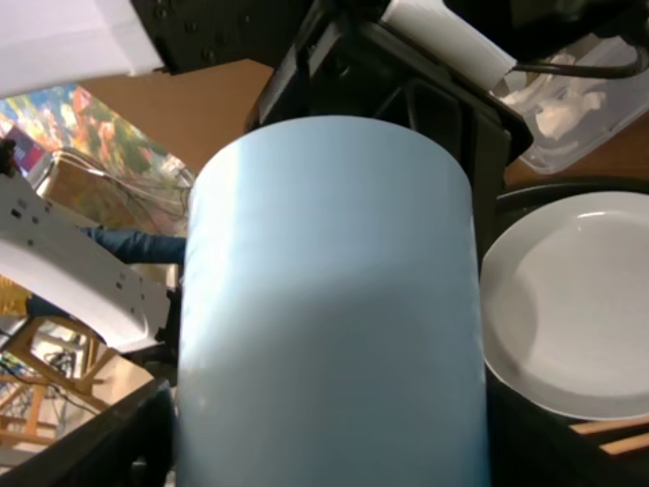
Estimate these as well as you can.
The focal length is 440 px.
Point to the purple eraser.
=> I don't see a purple eraser.
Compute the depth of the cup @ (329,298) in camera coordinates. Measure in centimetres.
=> Depth: 7.7 centimeters.
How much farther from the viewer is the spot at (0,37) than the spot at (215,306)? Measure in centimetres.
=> Just about 11.6 centimeters.
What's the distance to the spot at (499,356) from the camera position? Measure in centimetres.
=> Around 37.3 centimeters.
